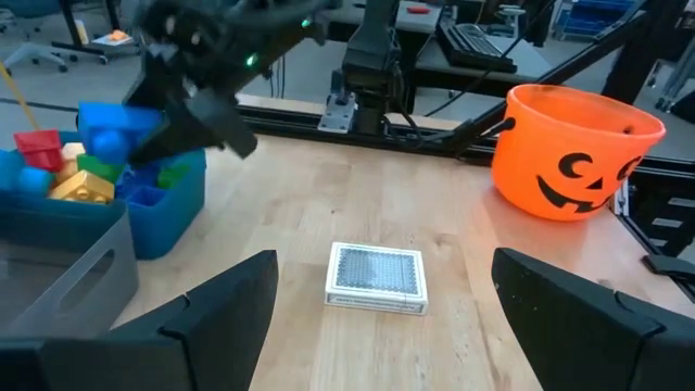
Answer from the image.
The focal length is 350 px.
Prompt: How should I move, left or right, to get my gripper in line with the bright blue plastic block @ (114, 125)?
A) right B) left
Response: B

Prompt: Camera view: the green block @ (106, 172) left or right of the gripper?
A) right B) left
Response: B

Prompt: Is the bright blue plastic block @ (114, 125) higher or lower than the gripper's aim point in the wrist camera, and by what distance? Answer in inches.
Response: 0.5 inches up.

Prompt: What is the distance that the fingertips are from the red block @ (39, 146)?
A) 22.7 inches B) 15.2 inches
Response: B

Prompt: Depth reading at the bright blue plastic block @ (114, 125)?
A) 25.5 inches B) 11.9 inches
Response: B

Prompt: Along the gripper's forward direction, how far do the fingertips have left to the green block @ (106, 172)?
A) 4.6 inches B) 9.2 inches
Response: B

